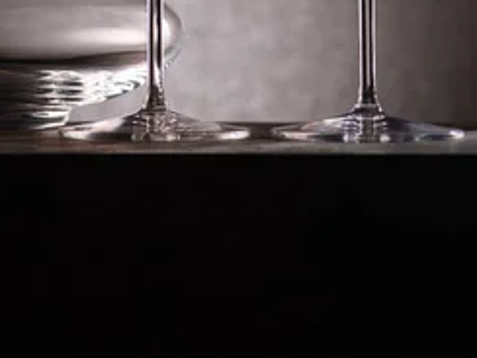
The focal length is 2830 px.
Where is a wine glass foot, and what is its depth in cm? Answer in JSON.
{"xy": [366, 130], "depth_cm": 120.3}
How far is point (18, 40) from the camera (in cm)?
122.8
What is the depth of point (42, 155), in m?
1.14
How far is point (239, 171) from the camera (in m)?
1.14
